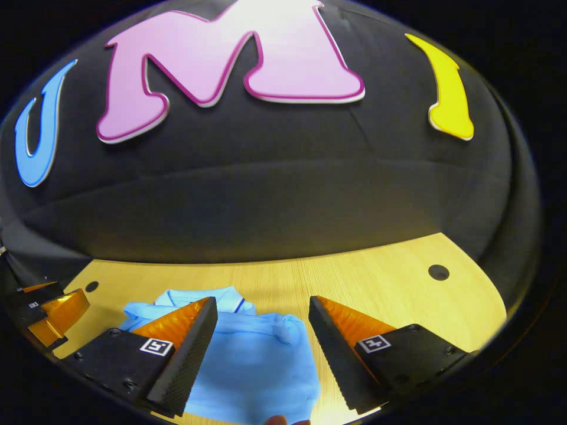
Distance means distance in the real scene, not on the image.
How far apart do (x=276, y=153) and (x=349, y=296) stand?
0.267 meters

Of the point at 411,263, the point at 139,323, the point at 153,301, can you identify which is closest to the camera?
the point at 139,323

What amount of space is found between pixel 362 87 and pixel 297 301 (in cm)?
37.0

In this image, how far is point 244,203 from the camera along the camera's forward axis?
266 mm

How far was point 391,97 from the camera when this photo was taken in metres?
0.186

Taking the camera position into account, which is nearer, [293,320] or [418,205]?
[293,320]

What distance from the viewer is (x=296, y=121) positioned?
7.94 inches

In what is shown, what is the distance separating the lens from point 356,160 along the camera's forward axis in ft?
0.793

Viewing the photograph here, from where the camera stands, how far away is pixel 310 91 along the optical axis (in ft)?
0.588

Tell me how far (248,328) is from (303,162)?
0.885ft

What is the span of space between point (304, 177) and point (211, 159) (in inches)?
4.87

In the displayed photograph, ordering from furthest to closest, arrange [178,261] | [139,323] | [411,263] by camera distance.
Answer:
[178,261], [411,263], [139,323]

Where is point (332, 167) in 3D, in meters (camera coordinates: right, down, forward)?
(0.068, -0.069, 0.245)

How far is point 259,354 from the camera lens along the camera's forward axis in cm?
18.3

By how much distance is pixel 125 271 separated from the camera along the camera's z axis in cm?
33.6

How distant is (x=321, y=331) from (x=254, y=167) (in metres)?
0.211

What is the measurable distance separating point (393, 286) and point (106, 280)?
643 mm

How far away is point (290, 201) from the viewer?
0.274 meters

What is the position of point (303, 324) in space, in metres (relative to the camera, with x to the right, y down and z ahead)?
(0.036, 0.185, 0.233)

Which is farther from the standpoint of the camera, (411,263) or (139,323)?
(411,263)

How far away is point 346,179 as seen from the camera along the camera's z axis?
0.850 ft

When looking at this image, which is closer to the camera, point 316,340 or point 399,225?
point 316,340

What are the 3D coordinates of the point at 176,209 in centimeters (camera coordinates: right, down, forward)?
(-16.2, -0.6, 25.7)
